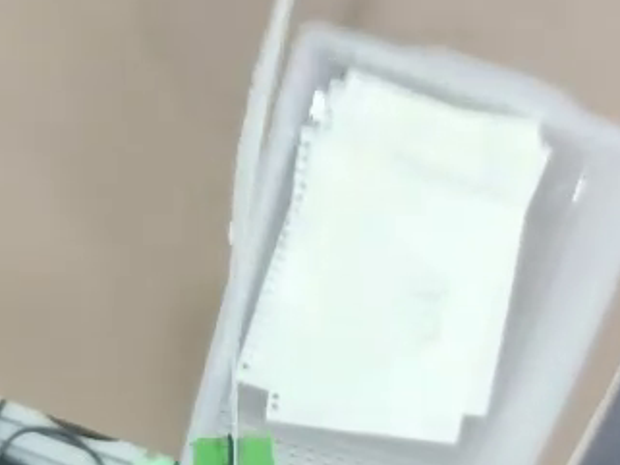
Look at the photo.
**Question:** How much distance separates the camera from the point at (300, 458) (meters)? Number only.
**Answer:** 0.473

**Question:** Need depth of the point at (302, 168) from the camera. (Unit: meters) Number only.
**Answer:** 0.443

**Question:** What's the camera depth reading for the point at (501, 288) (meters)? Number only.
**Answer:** 0.459

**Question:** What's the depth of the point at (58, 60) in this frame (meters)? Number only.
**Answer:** 0.445

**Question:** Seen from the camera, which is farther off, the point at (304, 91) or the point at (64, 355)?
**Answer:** point at (64, 355)

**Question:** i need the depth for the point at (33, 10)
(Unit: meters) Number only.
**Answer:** 0.438

